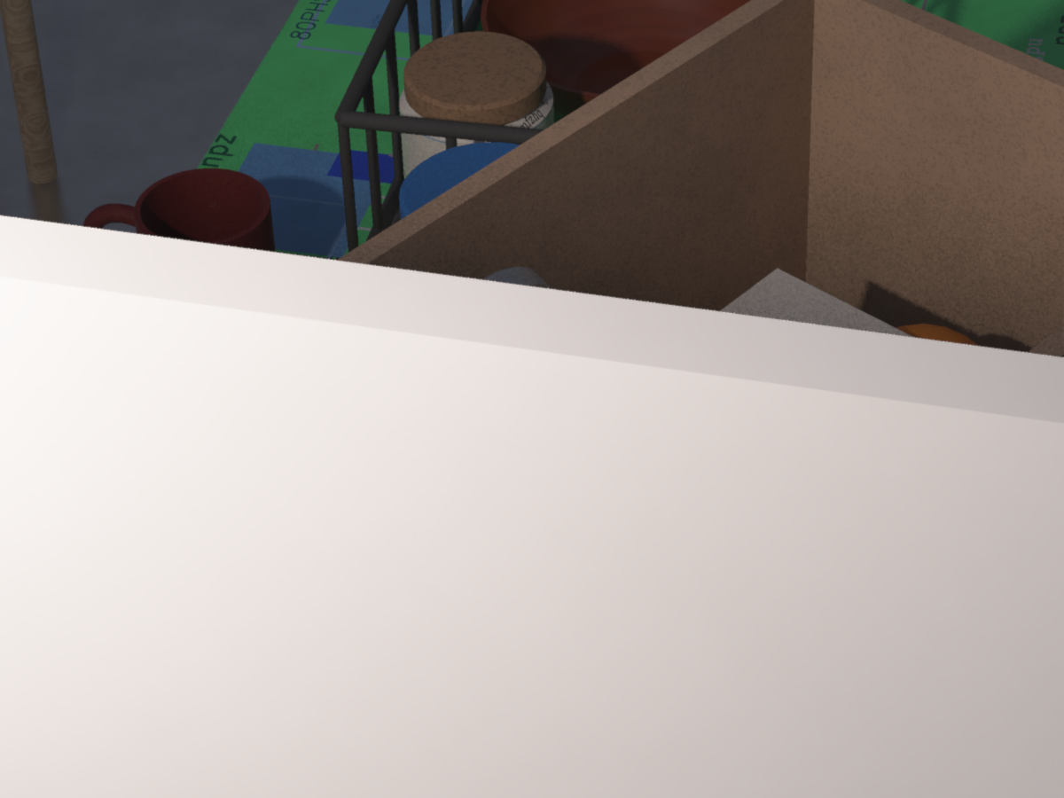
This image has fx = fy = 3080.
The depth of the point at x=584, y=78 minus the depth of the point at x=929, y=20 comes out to 0.4 m.
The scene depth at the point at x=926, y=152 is 1.4 m.
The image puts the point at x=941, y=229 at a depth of 1.4 m.
